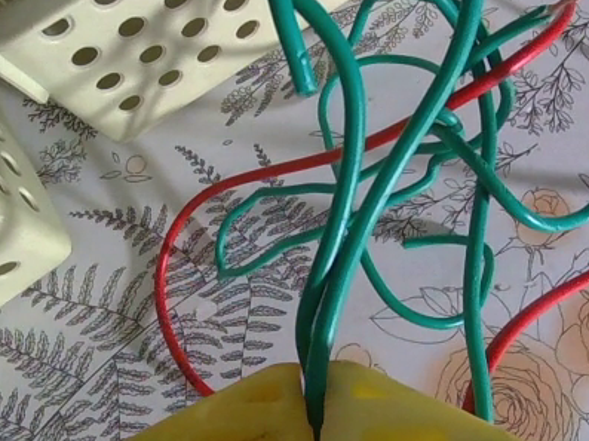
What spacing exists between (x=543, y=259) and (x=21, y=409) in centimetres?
16.9

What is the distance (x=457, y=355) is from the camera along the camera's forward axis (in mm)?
171

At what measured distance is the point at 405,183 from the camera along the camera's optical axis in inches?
7.28

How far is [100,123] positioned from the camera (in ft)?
0.60

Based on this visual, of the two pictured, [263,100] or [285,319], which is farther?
[263,100]

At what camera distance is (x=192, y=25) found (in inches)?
6.55

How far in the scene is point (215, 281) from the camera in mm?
188

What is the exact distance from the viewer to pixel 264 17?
18.2 cm

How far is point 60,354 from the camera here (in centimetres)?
19.0

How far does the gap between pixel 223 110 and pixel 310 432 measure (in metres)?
0.15

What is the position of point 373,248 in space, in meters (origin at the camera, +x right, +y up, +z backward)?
(0.025, -0.009, -0.183)

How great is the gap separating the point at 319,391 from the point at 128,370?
121 millimetres

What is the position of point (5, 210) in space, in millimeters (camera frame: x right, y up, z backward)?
(-79, 3, -158)

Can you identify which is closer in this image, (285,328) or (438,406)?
(438,406)

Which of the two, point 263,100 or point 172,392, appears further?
point 263,100

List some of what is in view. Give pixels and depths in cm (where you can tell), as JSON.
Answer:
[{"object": "cream basket", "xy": [125, 34], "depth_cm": 15.4}, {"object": "green cable", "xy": [340, 257]}]

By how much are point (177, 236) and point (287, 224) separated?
3.7cm

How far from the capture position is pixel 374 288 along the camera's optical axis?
0.580 feet
